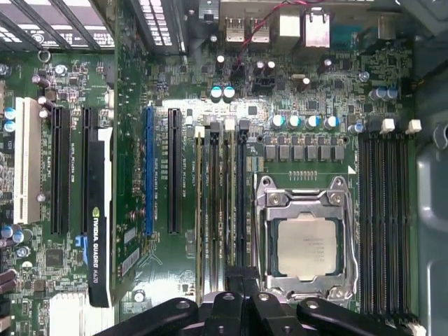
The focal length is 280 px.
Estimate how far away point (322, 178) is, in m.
0.21
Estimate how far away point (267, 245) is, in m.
0.20
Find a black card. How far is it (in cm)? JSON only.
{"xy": [99, 232], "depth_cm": 13.3}
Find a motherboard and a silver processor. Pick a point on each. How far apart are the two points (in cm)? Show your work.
Motherboard: pixel (185, 274), depth: about 20.3 cm
Silver processor: pixel (306, 245), depth: about 20.1 cm
Gap across the image: about 9.0 cm
Depth gap = 20.3 - 20.1 = 0.2 cm
Total distance = sqrt(gap across the image^2 + depth gap^2) = sqrt(9.0^2 + 0.2^2) = 9.0 cm
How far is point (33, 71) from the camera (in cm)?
20.1
